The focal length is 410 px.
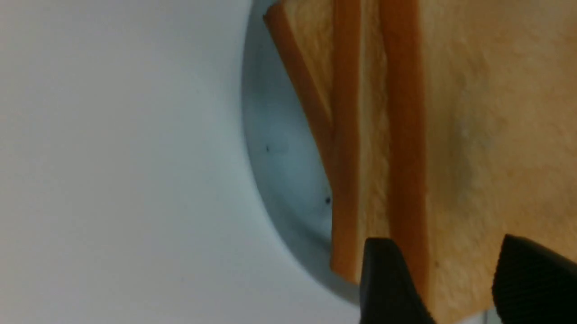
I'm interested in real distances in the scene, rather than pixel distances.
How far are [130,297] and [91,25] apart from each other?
94 mm

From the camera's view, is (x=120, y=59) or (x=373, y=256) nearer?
(x=373, y=256)

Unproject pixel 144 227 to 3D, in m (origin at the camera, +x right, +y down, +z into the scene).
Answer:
(-0.052, 0.022, 0.145)

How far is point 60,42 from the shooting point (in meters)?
0.129

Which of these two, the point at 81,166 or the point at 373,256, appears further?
the point at 81,166

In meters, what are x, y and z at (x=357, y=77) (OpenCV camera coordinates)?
(0.023, -0.031, 0.142)

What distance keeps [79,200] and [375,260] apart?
0.098 metres

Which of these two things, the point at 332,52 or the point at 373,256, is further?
the point at 332,52

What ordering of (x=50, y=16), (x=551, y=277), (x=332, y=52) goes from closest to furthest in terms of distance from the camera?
(x=551, y=277), (x=50, y=16), (x=332, y=52)

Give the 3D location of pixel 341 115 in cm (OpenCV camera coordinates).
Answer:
(1.9, -1.9, 14.8)

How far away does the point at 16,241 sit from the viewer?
12.7 cm

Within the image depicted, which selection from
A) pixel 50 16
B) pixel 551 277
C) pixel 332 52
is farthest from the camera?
pixel 332 52

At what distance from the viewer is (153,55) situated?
0.469ft

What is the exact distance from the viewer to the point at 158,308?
150mm

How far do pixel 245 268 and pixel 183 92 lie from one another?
74 millimetres

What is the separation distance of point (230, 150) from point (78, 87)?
56mm

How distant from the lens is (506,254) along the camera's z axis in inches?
4.41

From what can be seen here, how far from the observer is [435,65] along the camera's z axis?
0.146m

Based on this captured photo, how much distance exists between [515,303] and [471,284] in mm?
46

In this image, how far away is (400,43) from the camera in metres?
0.141

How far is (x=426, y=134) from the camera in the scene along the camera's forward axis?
0.473 ft

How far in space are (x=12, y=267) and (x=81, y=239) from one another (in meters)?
0.021

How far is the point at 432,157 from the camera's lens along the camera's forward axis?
0.146 meters
